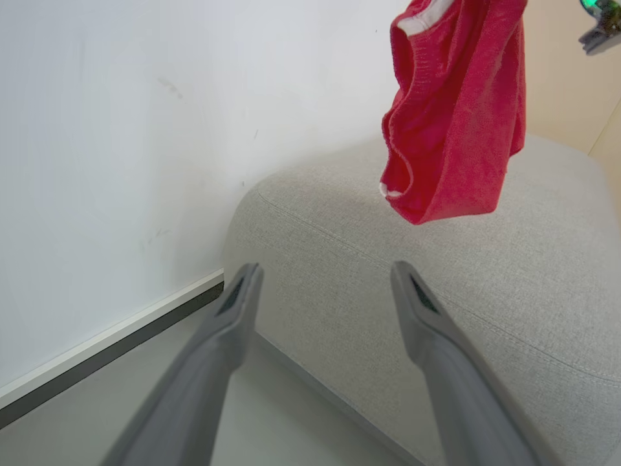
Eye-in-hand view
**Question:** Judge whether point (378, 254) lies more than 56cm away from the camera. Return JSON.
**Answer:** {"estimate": false}

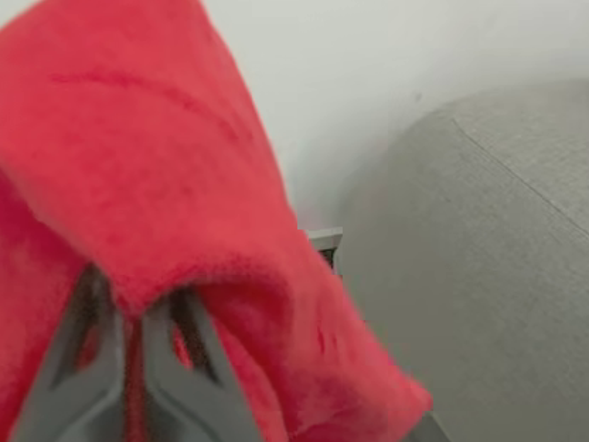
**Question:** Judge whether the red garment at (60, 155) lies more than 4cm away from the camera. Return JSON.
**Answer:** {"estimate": true}

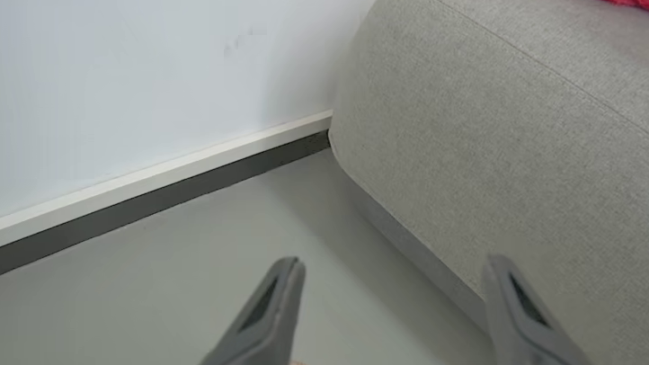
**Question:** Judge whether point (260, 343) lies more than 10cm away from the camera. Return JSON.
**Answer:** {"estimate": false}

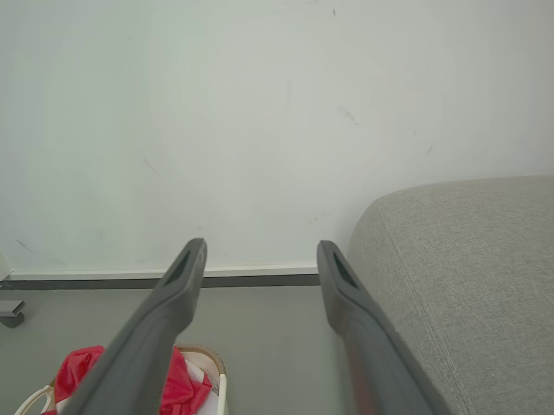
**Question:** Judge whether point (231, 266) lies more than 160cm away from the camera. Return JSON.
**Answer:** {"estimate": false}

